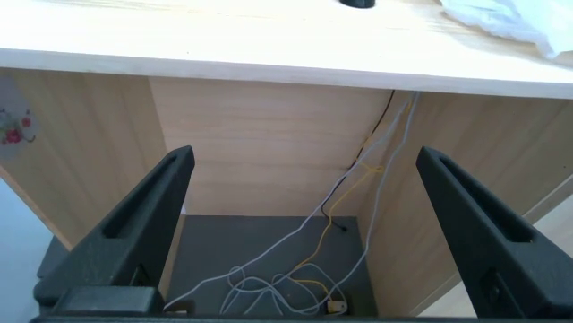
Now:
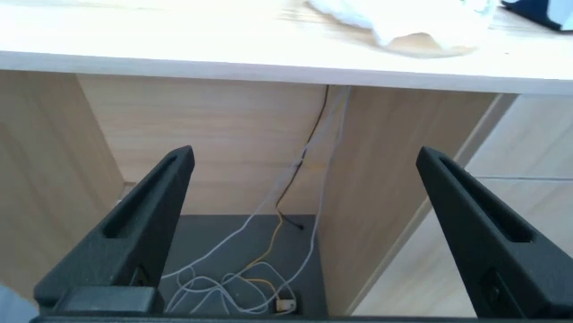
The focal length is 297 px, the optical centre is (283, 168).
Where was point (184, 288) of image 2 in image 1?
[236, 288]
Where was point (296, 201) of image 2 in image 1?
[341, 203]
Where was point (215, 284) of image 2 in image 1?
[266, 285]
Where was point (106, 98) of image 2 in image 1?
[173, 100]
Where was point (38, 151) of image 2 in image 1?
[125, 153]
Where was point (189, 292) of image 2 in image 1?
[241, 293]
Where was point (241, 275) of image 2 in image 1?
[290, 276]
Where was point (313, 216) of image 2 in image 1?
[356, 218]
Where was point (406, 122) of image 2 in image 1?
[505, 129]
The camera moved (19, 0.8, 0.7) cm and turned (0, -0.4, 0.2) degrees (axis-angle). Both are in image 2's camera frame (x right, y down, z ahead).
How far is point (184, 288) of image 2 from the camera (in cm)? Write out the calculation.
Same point in image 1: (236, 288)
Lens distortion: small
With the camera's turn undone = (236, 288) rotated by (0, 0.4, -0.2) degrees = (239, 288)
Parallax in x = 239 − 184 = 55 px
Pixels from centre = 239 − 283 = -44 px
Depth = (focal length × move right − pixels from centre × move ahead) / parallax = (297 × 19 − (-44) × 0.7) / 55 = (5643 − (-30.8)) / 55 = 5673.8 / 55 = 103.2 cm
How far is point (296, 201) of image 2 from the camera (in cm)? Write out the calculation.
Same point in image 1: (341, 203)
Lens distortion: small
With the camera's turn undone = (341, 203) rotated by (0, 0.4, -0.2) degrees = (343, 203)
Parallax in x = 343 − 296 = 47 px
Pixels from centre = 343 − 283 = 60 px
Depth = (focal length × move right − pixels from centre × move ahead) / parallax = (297 × 19 − 60 × 0.7) / 47 = (5643 − 42) / 47 = 5601 / 47 = 119.2 cm
